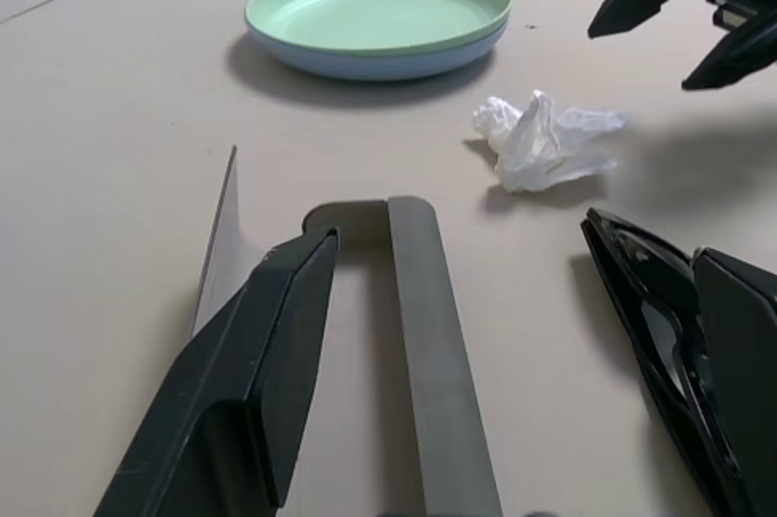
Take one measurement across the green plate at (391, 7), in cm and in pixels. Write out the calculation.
Real size ~ 18.9 cm
Edges: (246, 7), (508, 7)
Apparent size = 508 - 246 = 262 px
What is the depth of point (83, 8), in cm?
49.9
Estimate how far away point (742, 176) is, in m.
0.348
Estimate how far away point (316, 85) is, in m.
0.412
